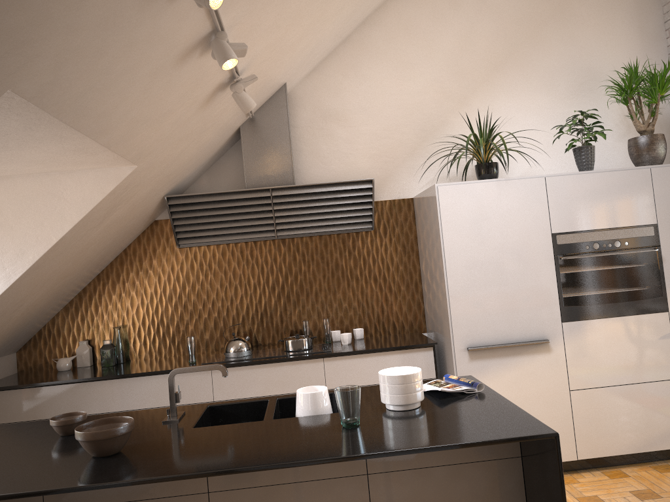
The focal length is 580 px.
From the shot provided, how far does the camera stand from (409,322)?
15.1 ft

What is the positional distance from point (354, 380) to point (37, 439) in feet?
6.74

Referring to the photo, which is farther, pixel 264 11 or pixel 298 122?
pixel 298 122

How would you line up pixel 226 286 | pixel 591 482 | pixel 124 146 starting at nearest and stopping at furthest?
pixel 124 146, pixel 591 482, pixel 226 286

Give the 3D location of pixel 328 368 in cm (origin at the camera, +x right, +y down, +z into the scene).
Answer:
(-5, 97, 394)

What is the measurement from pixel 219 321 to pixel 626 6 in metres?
4.24

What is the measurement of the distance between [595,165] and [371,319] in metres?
2.23

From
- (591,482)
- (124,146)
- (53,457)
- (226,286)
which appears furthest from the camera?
(226,286)

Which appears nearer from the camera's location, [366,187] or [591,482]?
[591,482]

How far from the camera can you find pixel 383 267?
461cm

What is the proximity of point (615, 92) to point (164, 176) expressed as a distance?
351 centimetres

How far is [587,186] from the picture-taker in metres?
3.93

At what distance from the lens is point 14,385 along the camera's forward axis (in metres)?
3.81

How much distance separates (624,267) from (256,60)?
2772 mm

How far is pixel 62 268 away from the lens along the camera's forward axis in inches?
146

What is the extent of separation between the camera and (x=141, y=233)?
4528 mm

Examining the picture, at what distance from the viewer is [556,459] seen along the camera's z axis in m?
1.91

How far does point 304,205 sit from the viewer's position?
14.3 feet

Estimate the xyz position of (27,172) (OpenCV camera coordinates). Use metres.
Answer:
(-1.71, -0.30, 3.22)

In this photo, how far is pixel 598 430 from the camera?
3830 mm

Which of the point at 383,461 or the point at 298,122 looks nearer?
the point at 383,461

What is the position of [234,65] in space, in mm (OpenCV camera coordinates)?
(-470, -753, 2713)

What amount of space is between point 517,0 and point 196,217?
3.17 m
